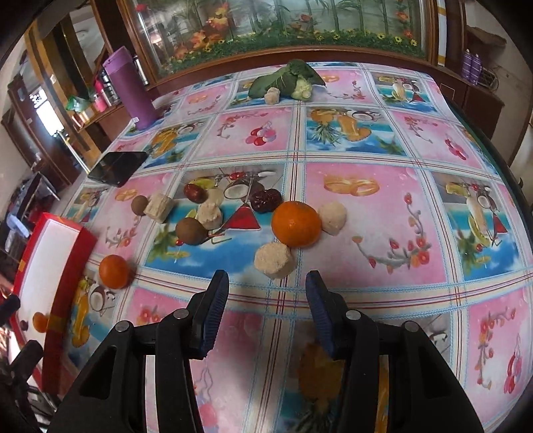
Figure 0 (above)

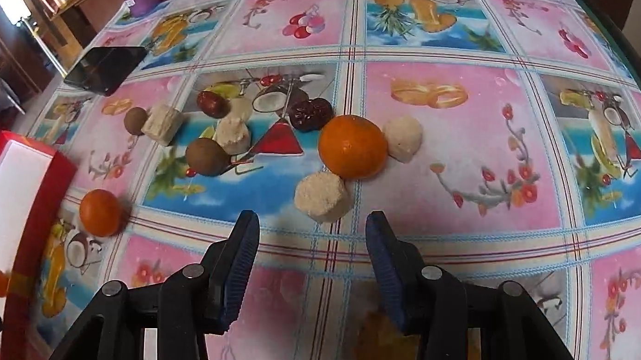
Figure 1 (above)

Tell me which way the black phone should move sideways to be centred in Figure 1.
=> right
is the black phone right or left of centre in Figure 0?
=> left
